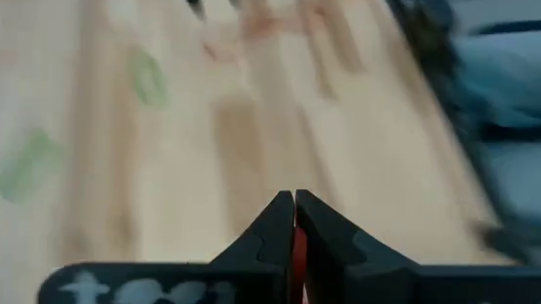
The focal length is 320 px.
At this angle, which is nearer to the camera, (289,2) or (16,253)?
(16,253)

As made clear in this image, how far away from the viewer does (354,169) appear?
1.007 feet

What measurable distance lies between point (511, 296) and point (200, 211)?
11.21 inches

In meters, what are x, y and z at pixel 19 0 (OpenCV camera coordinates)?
(-0.364, -0.220, 0.447)

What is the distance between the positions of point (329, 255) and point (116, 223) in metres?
0.290

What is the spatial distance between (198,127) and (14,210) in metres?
0.206

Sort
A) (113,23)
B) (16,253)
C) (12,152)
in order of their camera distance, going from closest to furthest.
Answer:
(16,253)
(12,152)
(113,23)

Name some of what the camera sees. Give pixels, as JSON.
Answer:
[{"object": "red band", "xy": [297, 253]}]

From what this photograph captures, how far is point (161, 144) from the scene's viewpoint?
0.335 meters

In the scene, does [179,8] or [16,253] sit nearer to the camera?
[16,253]

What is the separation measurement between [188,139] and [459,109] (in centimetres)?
28.4

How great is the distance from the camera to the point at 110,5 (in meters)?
0.428

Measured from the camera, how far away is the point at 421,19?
322 mm

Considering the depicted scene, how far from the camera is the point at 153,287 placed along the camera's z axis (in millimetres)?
35

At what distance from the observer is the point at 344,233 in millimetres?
74

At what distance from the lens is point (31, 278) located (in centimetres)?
29.0

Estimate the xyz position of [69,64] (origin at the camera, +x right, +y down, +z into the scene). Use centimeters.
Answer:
(-25.4, -11.0, 39.1)

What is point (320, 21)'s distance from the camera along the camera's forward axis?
0.385 metres
